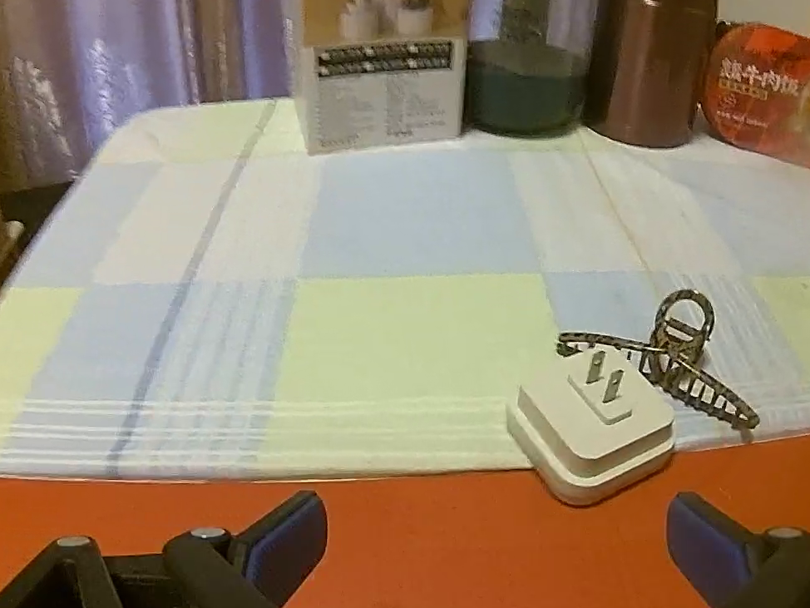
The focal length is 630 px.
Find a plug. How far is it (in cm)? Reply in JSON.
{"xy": [590, 422], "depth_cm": 25.7}
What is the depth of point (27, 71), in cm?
105.3
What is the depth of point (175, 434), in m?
0.261
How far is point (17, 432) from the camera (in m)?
0.246
